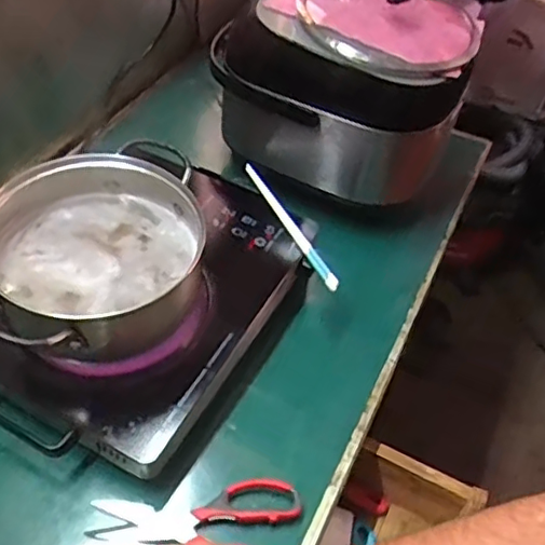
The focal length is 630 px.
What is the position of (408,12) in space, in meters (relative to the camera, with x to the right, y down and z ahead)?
(0.185, -0.354, 0.858)

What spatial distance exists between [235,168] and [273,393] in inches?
15.32

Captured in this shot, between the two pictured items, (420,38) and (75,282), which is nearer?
(75,282)

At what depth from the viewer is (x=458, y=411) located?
5.539 ft

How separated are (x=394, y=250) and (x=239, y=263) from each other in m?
0.33

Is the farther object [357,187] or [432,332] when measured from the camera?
[432,332]

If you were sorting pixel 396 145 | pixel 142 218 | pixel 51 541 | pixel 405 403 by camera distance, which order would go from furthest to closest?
pixel 405 403
pixel 396 145
pixel 142 218
pixel 51 541

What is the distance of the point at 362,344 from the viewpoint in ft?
2.79

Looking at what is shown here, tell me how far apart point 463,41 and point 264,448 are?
626 millimetres

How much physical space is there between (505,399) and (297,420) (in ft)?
3.80

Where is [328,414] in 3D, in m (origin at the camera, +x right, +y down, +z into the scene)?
(0.068, 0.173, 0.770)

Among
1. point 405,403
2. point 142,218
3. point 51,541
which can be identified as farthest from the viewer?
point 405,403

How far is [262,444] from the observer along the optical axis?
708mm

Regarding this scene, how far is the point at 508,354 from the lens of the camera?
1777 millimetres

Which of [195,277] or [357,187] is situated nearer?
[195,277]

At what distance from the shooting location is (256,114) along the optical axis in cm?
89.9

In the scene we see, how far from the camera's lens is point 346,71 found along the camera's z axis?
32.01 inches

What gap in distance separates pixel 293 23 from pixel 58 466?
0.62 metres

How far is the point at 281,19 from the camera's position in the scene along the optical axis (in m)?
0.83

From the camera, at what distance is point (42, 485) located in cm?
67.2

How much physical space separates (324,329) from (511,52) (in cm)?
153.4

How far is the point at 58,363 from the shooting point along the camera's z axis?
2.126ft

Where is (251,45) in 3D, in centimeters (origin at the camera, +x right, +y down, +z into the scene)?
(-2.9, -32.3, 89.5)
